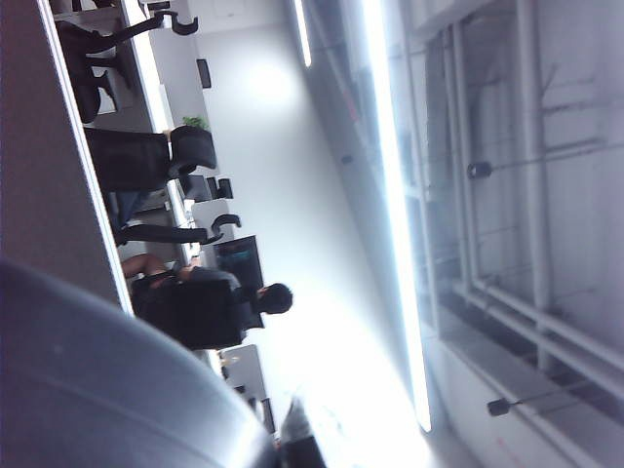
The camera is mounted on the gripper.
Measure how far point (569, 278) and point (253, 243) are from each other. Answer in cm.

222.4 centimetres

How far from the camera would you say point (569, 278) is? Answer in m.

2.771 metres.

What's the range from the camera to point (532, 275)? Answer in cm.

315.0 centimetres, roughly.

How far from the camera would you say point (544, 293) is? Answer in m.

It's 2.935 metres away.

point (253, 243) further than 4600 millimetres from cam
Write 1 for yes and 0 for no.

0

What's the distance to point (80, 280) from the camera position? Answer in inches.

It's roughly 11.6 inches from the lens.

